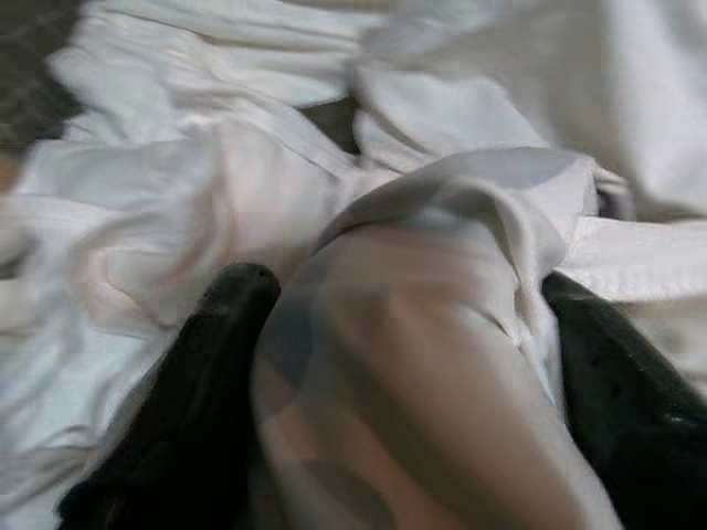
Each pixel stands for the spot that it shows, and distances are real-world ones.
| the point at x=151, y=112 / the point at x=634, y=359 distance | 202 millimeters |
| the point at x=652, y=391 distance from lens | 60 millimeters |
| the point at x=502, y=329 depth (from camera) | 64 millimeters |
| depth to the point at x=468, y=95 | 161 millimeters |
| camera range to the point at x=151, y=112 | 197 millimeters |
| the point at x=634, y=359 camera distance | 64 millimeters |
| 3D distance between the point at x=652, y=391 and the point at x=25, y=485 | 177 millimeters |
